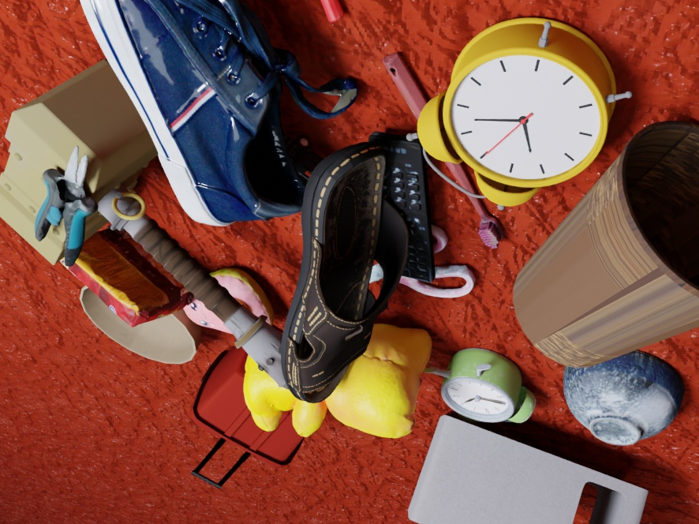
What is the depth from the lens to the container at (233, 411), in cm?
89.8
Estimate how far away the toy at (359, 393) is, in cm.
75.2
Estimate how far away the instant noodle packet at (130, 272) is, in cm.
76.2
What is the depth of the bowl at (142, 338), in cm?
88.0
